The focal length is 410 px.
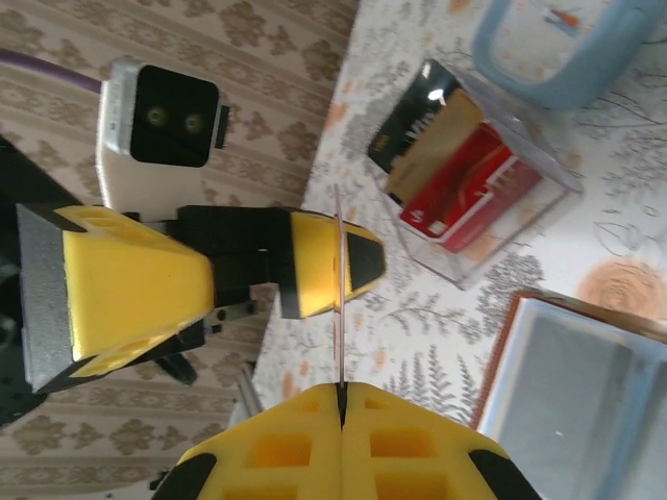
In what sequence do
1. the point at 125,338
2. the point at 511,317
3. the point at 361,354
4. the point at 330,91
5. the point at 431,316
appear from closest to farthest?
1. the point at 125,338
2. the point at 511,317
3. the point at 431,316
4. the point at 361,354
5. the point at 330,91

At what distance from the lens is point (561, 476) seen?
19.9cm

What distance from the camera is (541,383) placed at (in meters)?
0.219

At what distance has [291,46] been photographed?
2.180ft

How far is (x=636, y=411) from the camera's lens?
0.582 feet

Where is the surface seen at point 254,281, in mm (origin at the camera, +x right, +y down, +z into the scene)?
(-45, 18, 225)

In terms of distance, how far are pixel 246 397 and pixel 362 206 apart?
0.400m

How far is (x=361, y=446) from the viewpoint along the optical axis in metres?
0.064

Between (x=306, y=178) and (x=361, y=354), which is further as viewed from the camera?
(x=306, y=178)

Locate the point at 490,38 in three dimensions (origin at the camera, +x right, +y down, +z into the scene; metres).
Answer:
(0.106, -0.145, 0.277)

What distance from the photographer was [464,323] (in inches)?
11.57

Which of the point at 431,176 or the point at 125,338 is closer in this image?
the point at 125,338

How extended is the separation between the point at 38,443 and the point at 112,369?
26.92 inches

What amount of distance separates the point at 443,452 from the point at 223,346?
2.318ft

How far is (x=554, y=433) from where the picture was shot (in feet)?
0.677

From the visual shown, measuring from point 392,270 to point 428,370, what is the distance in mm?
107

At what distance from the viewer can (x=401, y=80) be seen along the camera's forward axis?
1.498 feet
